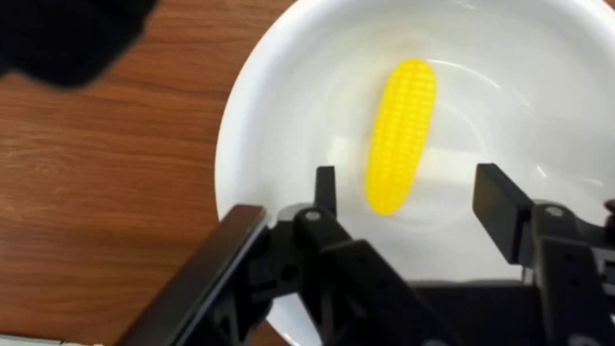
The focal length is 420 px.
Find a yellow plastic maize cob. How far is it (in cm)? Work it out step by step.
Position in the image: (408, 98)
Endpoints: (379, 213), (418, 59)
Apparent size = sqrt((418 - 379)**2 + (213 - 59)**2) = 159 px
True size ~ 9.6 cm
Distance from the camera = focal length * true size / apparent size = 420 * 9.6 / 159 = 25.4 cm
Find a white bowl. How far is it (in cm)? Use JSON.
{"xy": [555, 108], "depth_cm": 22.8}
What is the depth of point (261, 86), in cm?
19.7
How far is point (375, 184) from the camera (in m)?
0.253
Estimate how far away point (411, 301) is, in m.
0.079
